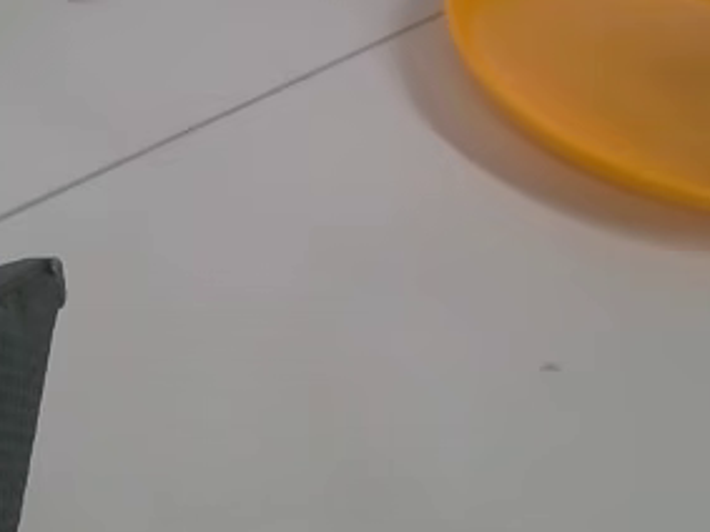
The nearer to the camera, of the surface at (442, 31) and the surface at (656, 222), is the surface at (656, 222).
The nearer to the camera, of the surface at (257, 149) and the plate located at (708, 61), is the surface at (257, 149).
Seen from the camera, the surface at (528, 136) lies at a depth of 35.1 centimetres.
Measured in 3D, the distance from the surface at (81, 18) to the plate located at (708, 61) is 24.6 centimetres.
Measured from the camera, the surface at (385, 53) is 37.9 centimetres away.
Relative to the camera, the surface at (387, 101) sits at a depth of 35.8 centimetres.
